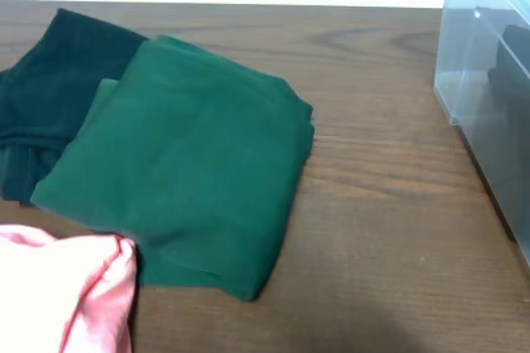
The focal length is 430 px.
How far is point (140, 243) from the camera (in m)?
0.24
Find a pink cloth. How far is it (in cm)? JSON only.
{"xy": [5, 298], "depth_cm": 20.1}
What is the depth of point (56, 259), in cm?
21.9
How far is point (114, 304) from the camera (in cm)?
22.7
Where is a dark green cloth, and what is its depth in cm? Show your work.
Position in the image: (176, 172)
Edges: (82, 132), (290, 210)
Size in pixels = √((290 - 82)² + (210 - 132)²) = 222 px
Physical size ≈ 12.5 cm
Distance from the camera = focal length × physical size / size in pixels = 430 × 12.5 / 222 = 24.2 cm
